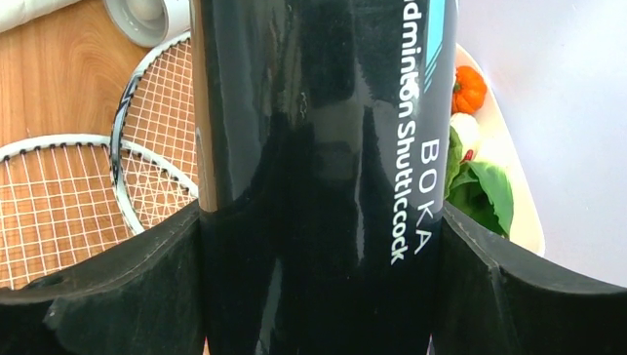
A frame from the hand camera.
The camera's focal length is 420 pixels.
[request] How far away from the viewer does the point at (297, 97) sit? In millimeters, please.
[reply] 80 millimetres
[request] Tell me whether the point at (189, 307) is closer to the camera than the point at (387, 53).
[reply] nope
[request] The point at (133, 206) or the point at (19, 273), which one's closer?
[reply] the point at (19, 273)
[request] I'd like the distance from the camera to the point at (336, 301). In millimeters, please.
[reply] 93 millimetres
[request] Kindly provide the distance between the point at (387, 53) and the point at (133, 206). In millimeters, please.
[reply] 249 millimetres
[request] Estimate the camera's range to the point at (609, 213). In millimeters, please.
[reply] 559 millimetres
